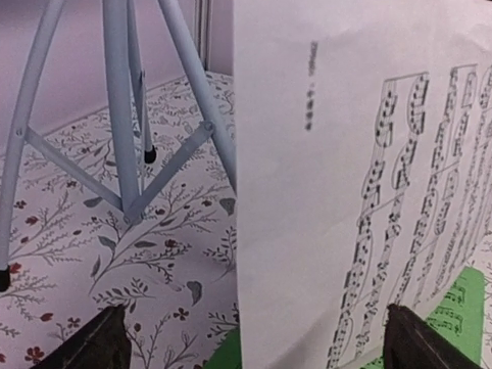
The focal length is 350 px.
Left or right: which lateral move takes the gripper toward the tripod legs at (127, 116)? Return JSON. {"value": "left"}
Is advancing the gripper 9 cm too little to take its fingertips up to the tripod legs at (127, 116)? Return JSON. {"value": true}
